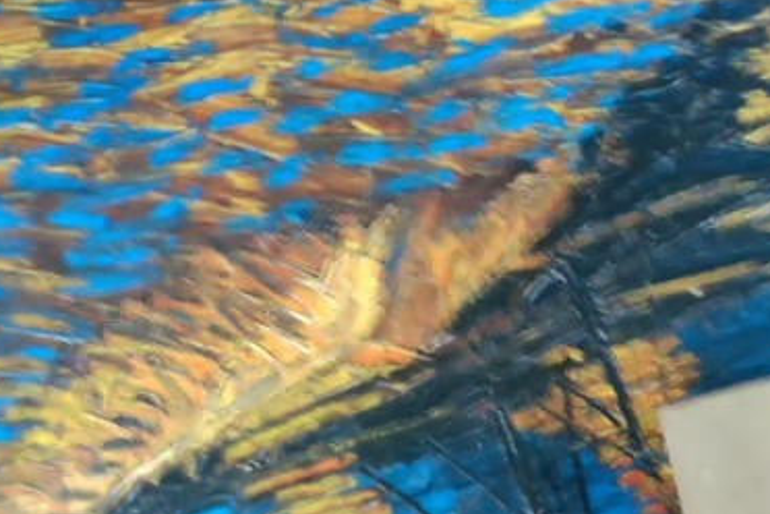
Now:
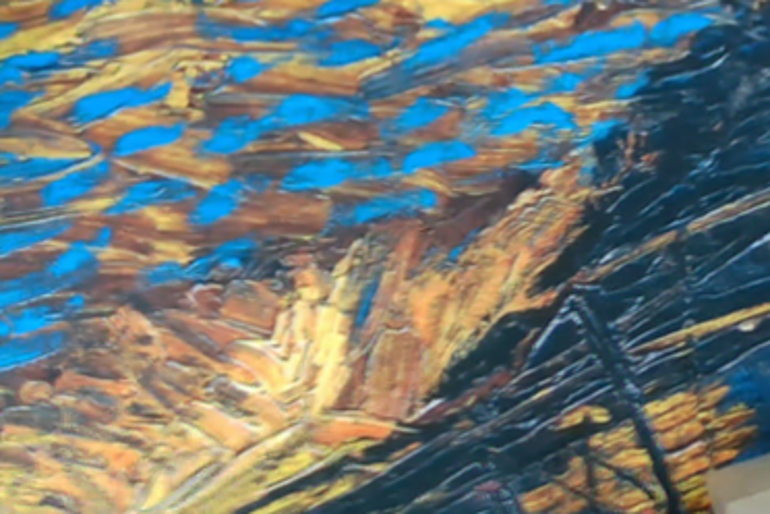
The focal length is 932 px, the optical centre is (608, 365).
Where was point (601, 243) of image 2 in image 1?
[580, 218]
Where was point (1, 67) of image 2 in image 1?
[125, 58]
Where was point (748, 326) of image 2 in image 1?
[696, 291]
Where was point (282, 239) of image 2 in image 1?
[333, 201]
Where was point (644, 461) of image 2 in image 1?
[611, 394]
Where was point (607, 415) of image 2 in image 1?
[582, 356]
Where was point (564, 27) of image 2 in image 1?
[559, 50]
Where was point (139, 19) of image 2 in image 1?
[233, 27]
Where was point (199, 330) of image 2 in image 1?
[265, 269]
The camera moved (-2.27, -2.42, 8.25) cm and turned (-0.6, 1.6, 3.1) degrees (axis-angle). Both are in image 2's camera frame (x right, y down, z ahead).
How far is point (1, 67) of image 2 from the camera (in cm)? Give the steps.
Same point in image 1: (125, 58)
Lens distortion: small
Corrected for the turn = (125, 58) rotated by (0.6, -1.6, -3.1) degrees = (73, 70)
Parallax in x = 73 - 1 = 72 px
Pixels from centre = 73 - 608 = -535 px
Depth = (focal length * move right - pixels from centre * move ahead) / parallax = (932 * (-2.27) - (-535) * 8.25) / 72 = (-2115.64 - (-4413.75)) / 72 = 2298.11 / 72 = 31.9 cm
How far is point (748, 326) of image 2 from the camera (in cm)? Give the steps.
Same point in image 1: (696, 291)
Lens distortion: small
Corrected for the turn = (696, 291) rotated by (0.6, -1.6, -3.1) degrees = (665, 277)
Parallax in x = 665 - 748 = -83 px
Pixels from centre = 665 - 608 = 57 px
Depth = (focal length * move right - pixels from centre * move ahead) / parallax = (932 * (-2.27) - 57 * 8.25) / (-83) = (-2115.64 - 470.25) / (-83) = -2585.89 / (-83) = 31.2 cm
